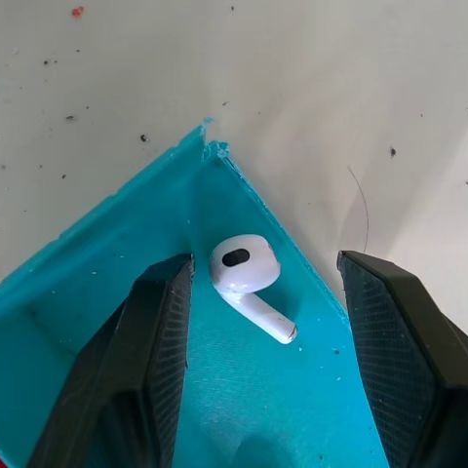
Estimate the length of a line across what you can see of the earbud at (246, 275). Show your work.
True size ~ 2.5 cm
Endpoints: (236, 237), (260, 326)
Size in the image = sqrt((260 - 236)**2 + (326 - 237)**2) = 92 px
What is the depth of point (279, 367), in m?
0.11
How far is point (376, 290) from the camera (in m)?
0.08
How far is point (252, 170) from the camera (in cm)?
10.7
